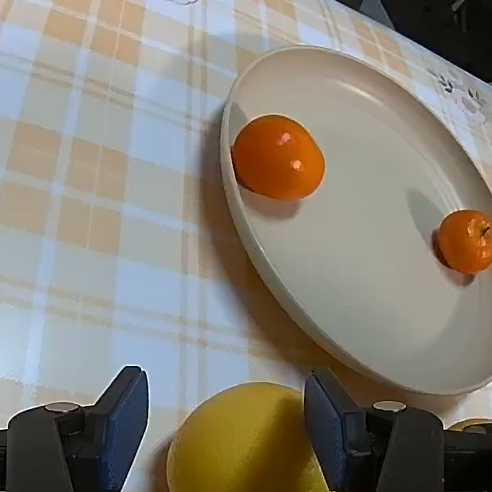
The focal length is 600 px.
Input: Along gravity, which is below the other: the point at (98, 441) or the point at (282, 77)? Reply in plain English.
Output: It's the point at (282, 77).
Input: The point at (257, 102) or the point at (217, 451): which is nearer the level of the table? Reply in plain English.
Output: It's the point at (257, 102).
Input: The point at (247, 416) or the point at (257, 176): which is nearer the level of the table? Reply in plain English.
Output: The point at (257, 176) is lower.
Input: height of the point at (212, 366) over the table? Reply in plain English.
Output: It's 0 mm up.
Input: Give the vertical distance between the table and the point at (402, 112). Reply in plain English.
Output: It's 18 mm up.
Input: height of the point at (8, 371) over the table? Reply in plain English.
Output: It's 0 mm up.
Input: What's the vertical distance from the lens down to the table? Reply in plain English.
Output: The camera is at 185 mm.
